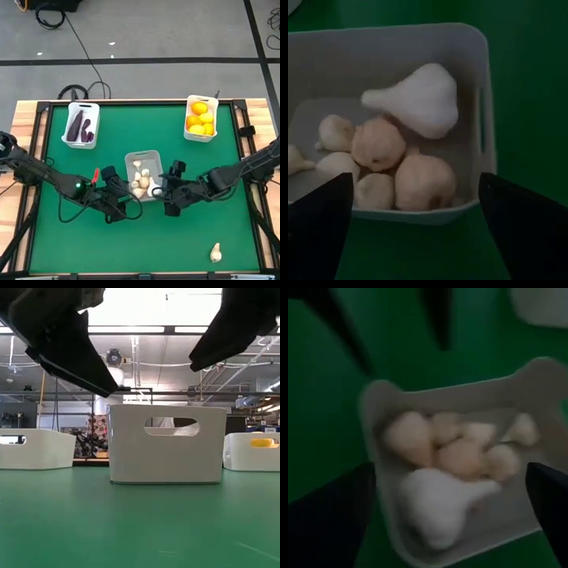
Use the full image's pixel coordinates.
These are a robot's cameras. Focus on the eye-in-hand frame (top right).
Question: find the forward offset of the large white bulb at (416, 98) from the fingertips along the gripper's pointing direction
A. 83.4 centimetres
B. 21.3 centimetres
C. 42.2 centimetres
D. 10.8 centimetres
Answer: D. 10.8 centimetres

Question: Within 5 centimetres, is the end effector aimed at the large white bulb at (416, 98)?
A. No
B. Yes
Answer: B. Yes

